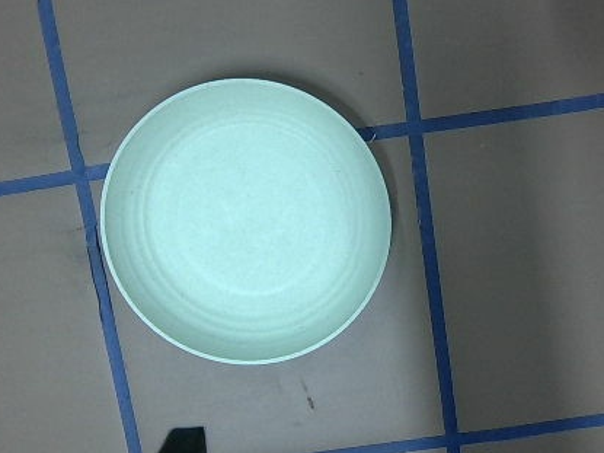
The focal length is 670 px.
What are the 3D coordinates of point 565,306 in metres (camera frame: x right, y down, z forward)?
(0.195, 0.060, 0.489)

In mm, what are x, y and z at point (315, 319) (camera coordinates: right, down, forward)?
(10, 68, 495)

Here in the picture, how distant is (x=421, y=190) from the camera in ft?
1.577

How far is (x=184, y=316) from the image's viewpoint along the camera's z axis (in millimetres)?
500

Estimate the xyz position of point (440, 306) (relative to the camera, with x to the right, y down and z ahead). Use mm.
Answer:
(103, 60, 497)

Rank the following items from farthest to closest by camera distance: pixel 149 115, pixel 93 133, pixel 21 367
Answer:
pixel 21 367 → pixel 93 133 → pixel 149 115

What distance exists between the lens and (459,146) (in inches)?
18.59

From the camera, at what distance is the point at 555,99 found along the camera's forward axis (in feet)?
1.510

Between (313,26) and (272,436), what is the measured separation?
307mm

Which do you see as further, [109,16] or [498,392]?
[498,392]

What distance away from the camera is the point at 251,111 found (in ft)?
1.554

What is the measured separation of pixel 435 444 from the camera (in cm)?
51.8

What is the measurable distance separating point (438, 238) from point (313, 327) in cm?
11.2

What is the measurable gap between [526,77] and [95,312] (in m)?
0.358

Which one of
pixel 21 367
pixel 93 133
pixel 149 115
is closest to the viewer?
pixel 149 115

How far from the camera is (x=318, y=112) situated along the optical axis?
1.502 ft

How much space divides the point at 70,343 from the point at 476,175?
326mm

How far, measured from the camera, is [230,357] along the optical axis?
491mm

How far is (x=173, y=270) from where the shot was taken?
50.1 cm

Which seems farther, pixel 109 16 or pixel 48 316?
pixel 48 316

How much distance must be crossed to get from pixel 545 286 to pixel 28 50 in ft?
1.336

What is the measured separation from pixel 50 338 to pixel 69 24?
0.231 m

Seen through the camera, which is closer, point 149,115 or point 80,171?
point 149,115
